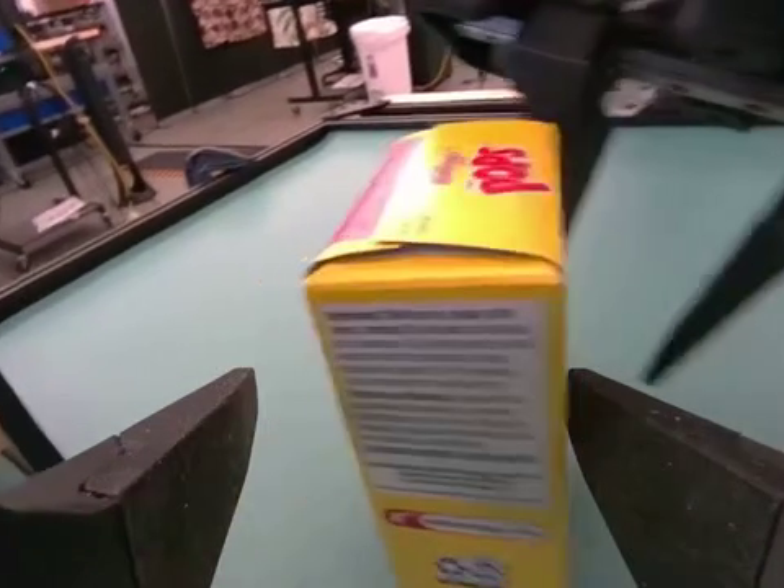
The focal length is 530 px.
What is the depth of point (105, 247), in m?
0.437
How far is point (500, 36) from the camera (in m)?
0.163
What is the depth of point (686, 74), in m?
0.147
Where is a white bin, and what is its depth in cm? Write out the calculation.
Pixel: (379, 33)
Opposite edges: (362, 62), (408, 51)
Span in the image = √((408 - 362)² + (62 - 51)²) = 47 px
True span ≈ 37.6 cm
Depth = focal length · true span / span in the image = 530 · 37.6 / 47 = 424.0 cm
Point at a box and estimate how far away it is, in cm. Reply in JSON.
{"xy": [436, 280], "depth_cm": 7.8}
